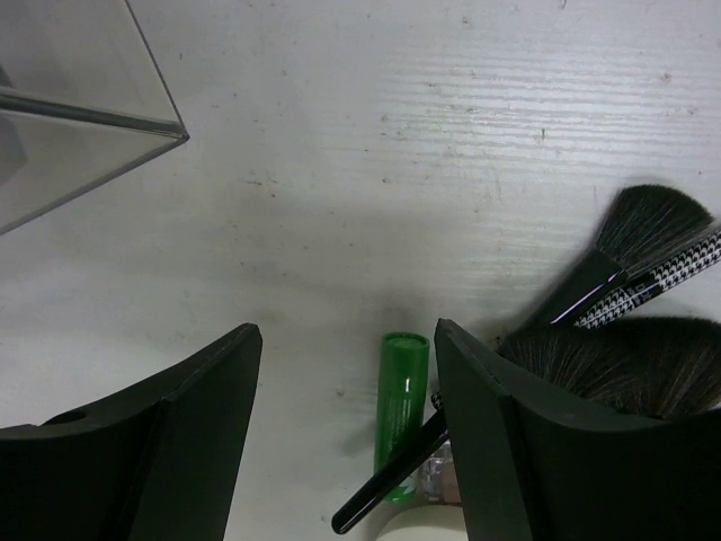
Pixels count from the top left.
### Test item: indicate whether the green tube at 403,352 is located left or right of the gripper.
Right

